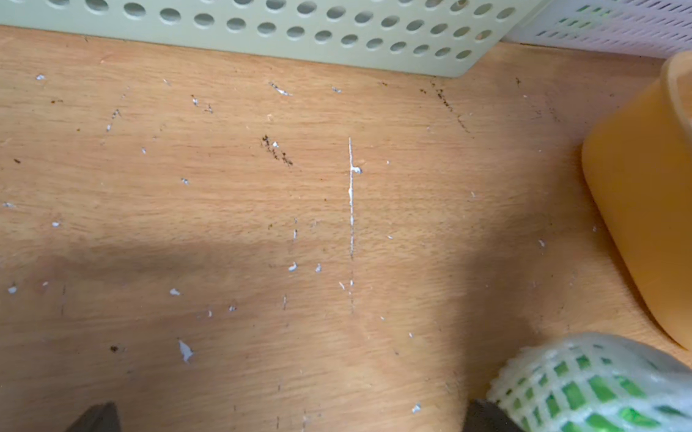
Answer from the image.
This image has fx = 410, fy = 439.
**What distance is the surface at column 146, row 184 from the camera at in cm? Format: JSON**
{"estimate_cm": 16.3}

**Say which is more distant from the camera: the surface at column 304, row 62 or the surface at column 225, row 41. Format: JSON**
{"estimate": "surface at column 304, row 62"}

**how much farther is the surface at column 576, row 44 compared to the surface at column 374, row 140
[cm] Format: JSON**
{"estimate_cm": 9.1}

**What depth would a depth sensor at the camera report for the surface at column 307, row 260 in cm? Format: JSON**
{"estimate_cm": 18.6}

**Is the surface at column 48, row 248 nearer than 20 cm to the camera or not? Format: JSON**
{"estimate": true}

